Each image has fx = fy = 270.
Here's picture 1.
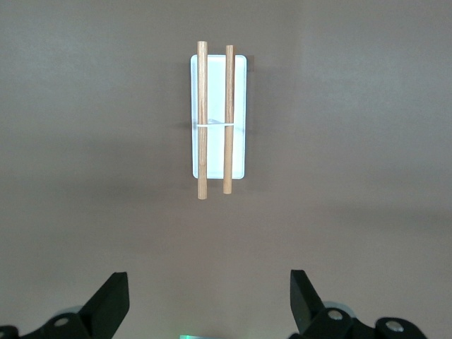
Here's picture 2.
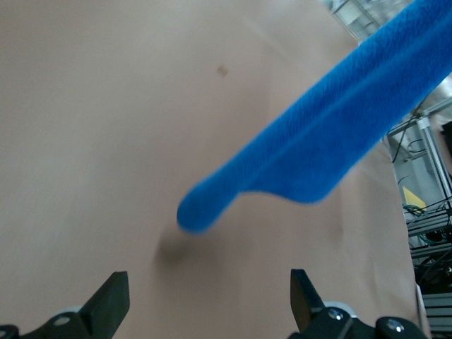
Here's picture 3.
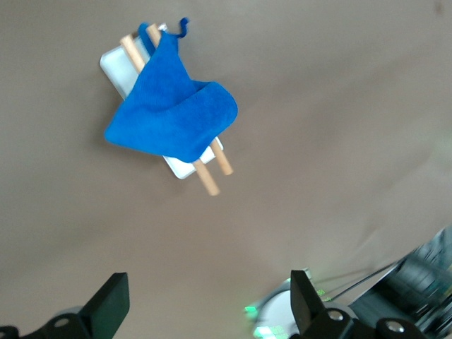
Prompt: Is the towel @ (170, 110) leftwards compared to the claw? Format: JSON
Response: {"answer": true}

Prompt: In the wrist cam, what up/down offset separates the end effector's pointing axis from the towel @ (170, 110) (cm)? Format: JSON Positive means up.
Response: {"up_cm": 12.4}

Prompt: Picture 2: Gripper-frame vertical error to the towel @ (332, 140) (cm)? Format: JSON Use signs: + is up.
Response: {"up_cm": 8.4}

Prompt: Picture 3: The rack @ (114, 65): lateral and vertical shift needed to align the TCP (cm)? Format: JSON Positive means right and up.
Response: {"right_cm": -16.7, "up_cm": 20.6}

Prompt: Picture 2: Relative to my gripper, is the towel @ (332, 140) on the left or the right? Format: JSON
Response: {"answer": "right"}

